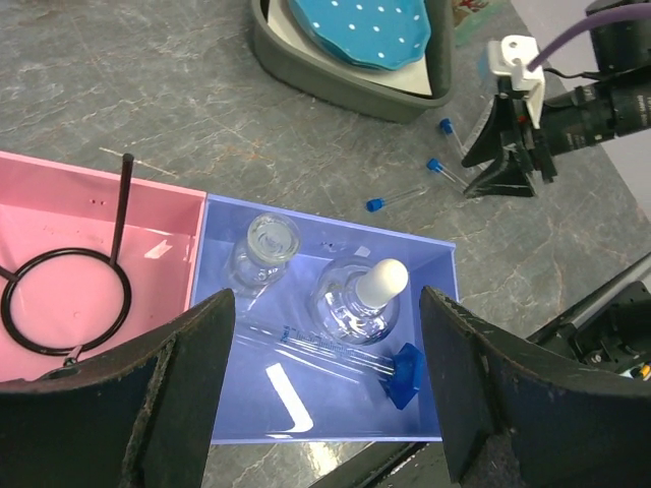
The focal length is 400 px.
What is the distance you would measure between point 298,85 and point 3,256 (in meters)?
0.318

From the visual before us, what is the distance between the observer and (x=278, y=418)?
0.324 metres

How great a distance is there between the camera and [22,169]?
258 millimetres

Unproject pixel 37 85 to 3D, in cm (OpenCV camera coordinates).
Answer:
(-25.8, -14.0, 34.6)

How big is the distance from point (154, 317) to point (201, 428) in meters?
0.229

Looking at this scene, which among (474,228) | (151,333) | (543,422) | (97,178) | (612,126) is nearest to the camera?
(543,422)

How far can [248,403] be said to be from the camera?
0.320 meters

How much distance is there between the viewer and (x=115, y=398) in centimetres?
6.7

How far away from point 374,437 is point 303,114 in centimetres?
33.8

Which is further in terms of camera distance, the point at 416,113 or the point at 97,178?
the point at 416,113

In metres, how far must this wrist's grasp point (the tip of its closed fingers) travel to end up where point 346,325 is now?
0.186

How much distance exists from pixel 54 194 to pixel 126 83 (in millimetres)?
151

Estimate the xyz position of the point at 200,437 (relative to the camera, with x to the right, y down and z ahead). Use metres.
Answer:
(-0.036, 0.053, 0.110)

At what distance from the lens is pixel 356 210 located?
0.434 meters

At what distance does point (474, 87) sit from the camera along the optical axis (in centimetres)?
60.2

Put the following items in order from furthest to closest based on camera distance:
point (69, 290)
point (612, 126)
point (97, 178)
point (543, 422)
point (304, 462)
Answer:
1. point (612, 126)
2. point (304, 462)
3. point (69, 290)
4. point (97, 178)
5. point (543, 422)

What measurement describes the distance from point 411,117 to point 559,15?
0.477 metres

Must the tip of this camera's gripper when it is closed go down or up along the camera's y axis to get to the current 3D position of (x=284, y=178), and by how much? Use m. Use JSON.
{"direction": "up", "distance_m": 0.088}

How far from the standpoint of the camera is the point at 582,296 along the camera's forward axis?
533 mm

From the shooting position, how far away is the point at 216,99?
414mm

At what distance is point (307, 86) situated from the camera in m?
0.443

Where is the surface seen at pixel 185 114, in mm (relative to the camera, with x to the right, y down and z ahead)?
(-144, -130, 393)

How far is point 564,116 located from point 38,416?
0.436 m

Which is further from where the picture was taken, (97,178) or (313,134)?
(313,134)

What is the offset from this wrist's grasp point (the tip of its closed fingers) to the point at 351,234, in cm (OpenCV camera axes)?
(1.9, -2.8, 19.2)

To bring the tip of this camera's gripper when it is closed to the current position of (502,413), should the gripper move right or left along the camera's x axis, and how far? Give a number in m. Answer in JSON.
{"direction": "right", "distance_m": 0.035}

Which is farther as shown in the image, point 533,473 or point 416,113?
point 416,113
